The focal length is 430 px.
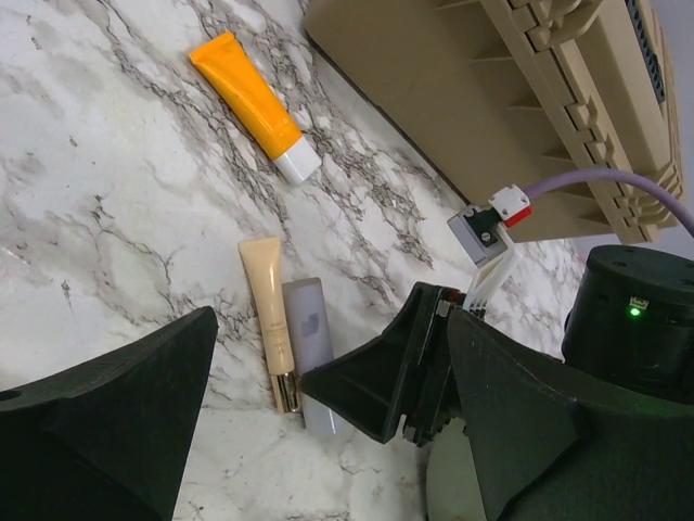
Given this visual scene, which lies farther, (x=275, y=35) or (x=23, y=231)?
(x=275, y=35)

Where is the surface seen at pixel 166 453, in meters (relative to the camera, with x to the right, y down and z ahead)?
(-0.048, 0.049, 0.110)

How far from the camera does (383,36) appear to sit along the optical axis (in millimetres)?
345

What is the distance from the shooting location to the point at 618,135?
1.235 feet

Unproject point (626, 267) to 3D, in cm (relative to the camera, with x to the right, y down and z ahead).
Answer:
(13.2, 0.1, 20.2)

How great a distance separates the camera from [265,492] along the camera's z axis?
29.9cm

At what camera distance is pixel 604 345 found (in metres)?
0.20

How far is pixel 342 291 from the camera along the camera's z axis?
14.80 inches

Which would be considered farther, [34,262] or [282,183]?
[282,183]

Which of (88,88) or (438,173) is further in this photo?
(438,173)

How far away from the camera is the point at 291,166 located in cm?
32.7

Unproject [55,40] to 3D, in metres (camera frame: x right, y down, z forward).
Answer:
(-0.166, -0.127, 0.237)

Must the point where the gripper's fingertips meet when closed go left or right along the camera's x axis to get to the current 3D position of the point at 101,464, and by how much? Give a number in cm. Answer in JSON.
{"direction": "left", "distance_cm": 4.2}

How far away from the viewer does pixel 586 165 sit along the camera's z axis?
0.39 m

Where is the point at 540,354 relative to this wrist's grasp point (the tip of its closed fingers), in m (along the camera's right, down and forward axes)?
(0.052, 0.002, -0.048)

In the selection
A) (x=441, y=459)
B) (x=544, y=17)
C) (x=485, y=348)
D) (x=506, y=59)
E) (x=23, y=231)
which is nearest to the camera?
(x=485, y=348)

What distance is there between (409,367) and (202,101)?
0.23 meters

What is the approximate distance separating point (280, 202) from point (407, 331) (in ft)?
0.48

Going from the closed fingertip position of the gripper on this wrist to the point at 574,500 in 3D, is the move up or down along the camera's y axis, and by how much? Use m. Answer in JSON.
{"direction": "down", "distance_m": 0.020}

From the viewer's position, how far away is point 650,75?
1.191 feet

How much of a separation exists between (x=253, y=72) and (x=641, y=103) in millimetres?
320

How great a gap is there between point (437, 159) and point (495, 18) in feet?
0.64

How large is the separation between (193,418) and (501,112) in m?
0.37

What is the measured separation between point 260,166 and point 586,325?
9.63 inches

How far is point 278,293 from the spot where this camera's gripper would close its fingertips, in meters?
0.17

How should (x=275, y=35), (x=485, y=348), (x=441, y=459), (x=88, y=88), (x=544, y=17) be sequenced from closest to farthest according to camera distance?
(x=485, y=348), (x=88, y=88), (x=544, y=17), (x=275, y=35), (x=441, y=459)

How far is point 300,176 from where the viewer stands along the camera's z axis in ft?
1.09
